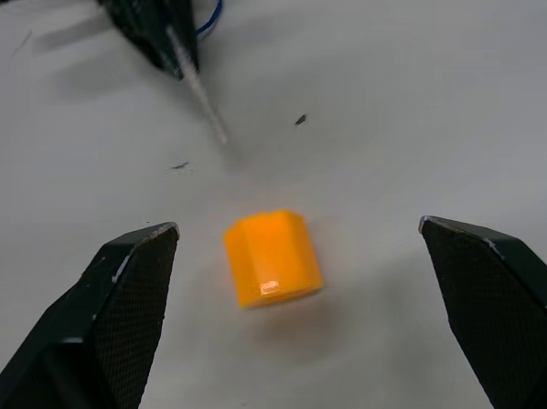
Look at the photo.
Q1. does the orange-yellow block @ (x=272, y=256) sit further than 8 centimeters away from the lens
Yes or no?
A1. Yes

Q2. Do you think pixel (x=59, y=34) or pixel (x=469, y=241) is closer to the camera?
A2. Pixel (x=469, y=241)

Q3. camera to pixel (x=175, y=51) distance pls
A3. Approximately 14.7 centimeters

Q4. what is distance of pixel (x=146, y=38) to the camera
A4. Approximately 14.7 centimeters

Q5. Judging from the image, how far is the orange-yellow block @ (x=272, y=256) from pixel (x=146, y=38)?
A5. Approximately 10.4 centimeters

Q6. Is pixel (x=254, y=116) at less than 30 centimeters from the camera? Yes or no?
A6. Yes

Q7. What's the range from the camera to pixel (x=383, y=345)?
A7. Approximately 11.8 centimeters

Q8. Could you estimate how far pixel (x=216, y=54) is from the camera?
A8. Approximately 18.0 centimeters

